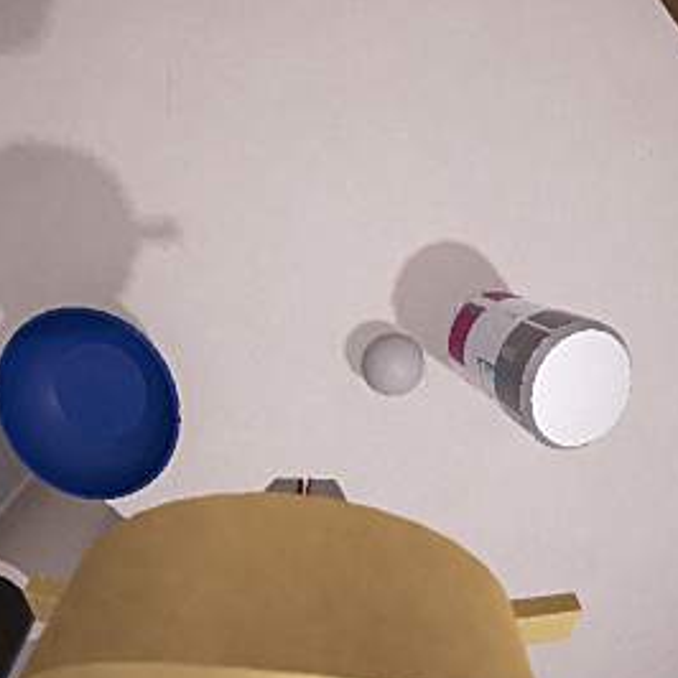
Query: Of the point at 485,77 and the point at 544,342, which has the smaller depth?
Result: point at 544,342
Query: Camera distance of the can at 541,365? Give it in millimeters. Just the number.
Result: 227
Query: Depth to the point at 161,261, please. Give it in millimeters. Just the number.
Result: 314
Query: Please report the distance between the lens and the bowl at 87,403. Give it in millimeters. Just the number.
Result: 323
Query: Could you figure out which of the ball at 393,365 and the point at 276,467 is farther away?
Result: point at 276,467
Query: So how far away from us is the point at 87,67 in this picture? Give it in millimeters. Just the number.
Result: 280
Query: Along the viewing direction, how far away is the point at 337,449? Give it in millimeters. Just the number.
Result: 355
